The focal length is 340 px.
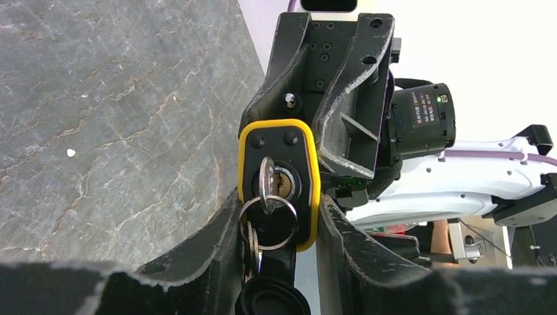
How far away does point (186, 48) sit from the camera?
460 mm

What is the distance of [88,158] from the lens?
0.294 metres

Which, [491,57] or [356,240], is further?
[491,57]

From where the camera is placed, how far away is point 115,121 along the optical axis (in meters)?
0.328

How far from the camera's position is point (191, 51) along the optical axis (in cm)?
47.0

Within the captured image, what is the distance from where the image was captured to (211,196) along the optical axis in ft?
1.452

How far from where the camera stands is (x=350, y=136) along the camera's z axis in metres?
0.199

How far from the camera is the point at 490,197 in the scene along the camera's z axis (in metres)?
0.407

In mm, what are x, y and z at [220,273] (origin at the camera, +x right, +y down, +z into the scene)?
(-15, 30, 87)

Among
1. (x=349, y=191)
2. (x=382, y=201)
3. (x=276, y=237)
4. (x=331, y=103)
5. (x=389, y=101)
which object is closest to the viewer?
(x=276, y=237)

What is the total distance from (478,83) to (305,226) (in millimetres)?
653

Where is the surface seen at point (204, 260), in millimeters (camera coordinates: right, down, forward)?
(-17, 24, 80)

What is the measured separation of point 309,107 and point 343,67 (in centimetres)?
3.7

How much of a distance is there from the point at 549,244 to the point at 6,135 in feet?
3.506

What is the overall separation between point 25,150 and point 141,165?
0.353 feet

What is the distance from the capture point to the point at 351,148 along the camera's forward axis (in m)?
0.201

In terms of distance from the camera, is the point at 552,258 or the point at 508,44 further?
the point at 552,258

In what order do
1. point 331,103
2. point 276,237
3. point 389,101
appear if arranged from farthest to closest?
point 389,101 > point 331,103 > point 276,237

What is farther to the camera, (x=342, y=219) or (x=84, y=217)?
(x=84, y=217)

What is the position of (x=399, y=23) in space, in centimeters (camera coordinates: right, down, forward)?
(22.5, -24.9, 62.3)

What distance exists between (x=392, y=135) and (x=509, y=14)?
0.477 meters

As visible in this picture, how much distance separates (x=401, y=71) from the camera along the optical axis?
2.166ft

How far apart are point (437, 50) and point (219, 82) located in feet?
1.348
